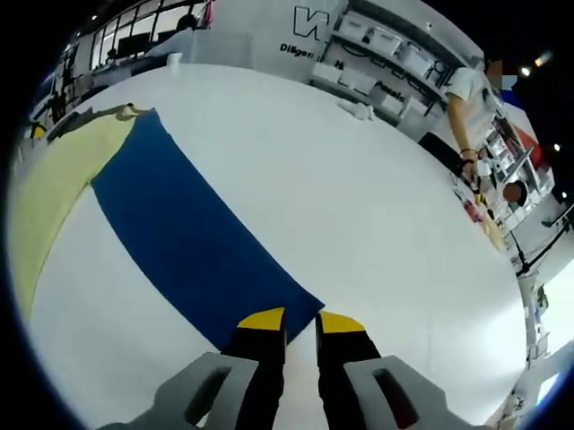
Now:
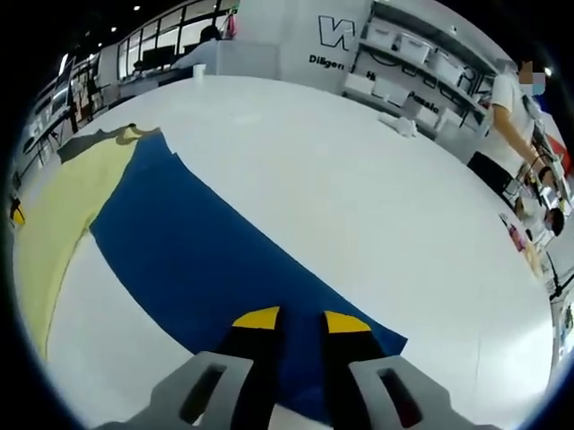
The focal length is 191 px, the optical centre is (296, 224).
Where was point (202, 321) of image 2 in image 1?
[201, 227]
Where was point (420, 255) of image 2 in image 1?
[360, 200]
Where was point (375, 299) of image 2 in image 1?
[322, 221]
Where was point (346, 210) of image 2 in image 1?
[300, 167]
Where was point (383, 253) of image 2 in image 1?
[328, 194]
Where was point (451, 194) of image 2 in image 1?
[399, 166]
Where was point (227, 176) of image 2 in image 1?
[212, 143]
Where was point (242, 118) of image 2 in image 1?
[220, 103]
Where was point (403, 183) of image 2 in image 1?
[350, 153]
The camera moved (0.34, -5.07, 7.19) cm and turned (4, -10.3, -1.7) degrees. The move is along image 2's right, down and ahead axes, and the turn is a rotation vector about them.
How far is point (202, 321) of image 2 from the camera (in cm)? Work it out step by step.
Same point in image 1: (201, 227)
Lens distortion: too large to triangulate
Depth ≈ 10.1 cm
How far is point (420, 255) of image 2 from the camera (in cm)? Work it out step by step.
Same point in image 1: (360, 200)
Lens distortion: too large to triangulate
Depth ≈ 18.4 cm
